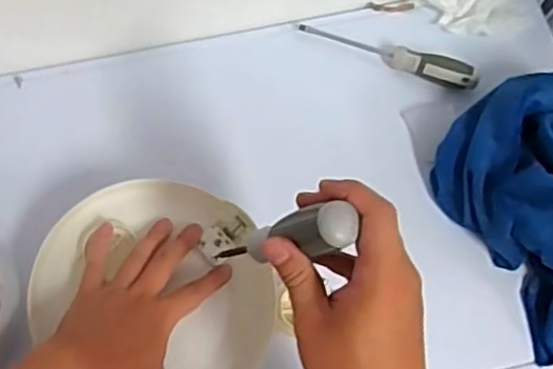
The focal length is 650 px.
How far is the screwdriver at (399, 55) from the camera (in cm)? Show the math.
Opposite edges: (297, 29), (476, 74)
Actual size across the view: about 19.0 cm
Size in the image = sqrt((476 - 297)^2 + (74 - 29)^2) = 185 px
Depth = focal length * actual size / size in the image = 650 * 19.0 / 185 = 66.8 cm
